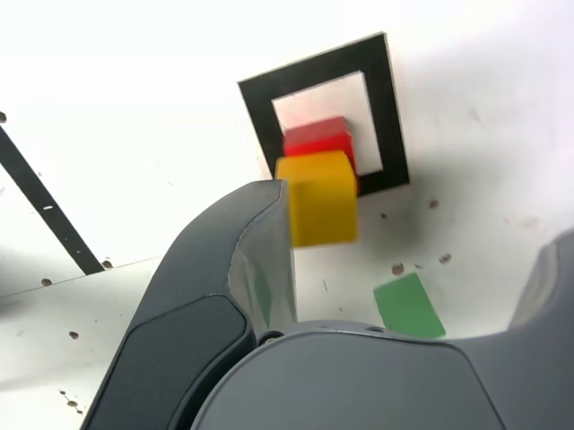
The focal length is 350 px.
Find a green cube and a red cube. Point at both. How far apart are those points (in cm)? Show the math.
Green cube: pixel (409, 305), depth: about 29.6 cm
Red cube: pixel (317, 138), depth: about 21.0 cm
Offset across the image: about 15.1 cm
Depth offset = 29.6 - 21.0 = 8.6 cm
Straight-line distance = sqrt(offset across the image^2 + depth offset^2) = sqrt(15.1^2 + 8.6^2) = 17.4 cm
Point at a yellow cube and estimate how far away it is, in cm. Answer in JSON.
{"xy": [318, 196], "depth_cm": 17.9}
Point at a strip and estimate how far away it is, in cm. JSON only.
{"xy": [45, 207], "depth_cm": 27.8}
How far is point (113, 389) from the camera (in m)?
0.06
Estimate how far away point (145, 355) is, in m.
0.07
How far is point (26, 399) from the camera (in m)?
0.40
